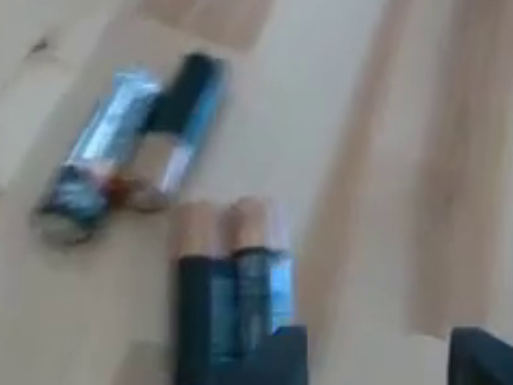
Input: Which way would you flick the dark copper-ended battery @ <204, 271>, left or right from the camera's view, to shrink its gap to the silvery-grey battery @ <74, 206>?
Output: Left
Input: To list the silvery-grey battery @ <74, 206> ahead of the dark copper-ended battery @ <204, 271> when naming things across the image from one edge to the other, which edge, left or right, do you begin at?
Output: Left
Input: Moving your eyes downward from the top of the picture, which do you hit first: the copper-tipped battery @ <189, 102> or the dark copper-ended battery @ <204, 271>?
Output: The copper-tipped battery
